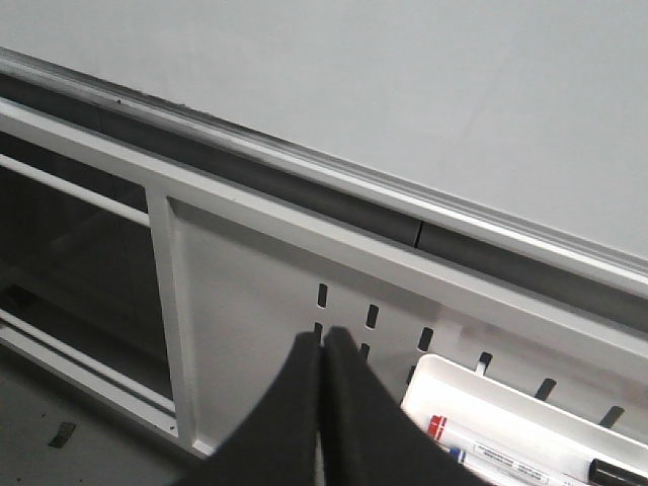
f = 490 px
Q: Give me the range from the camera to the spot at column 623, row 182. (Unit: cm) Round it. Format: JSON
A: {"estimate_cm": 23}
Q: Of the spot at column 178, row 406 and the spot at column 368, row 197, which is a longer way from the camera? Format: JSON
A: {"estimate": "spot at column 178, row 406"}
Q: What is the distance between the camera and the spot at column 287, row 137 in cm? Round it. Format: JSON
A: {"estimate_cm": 30}
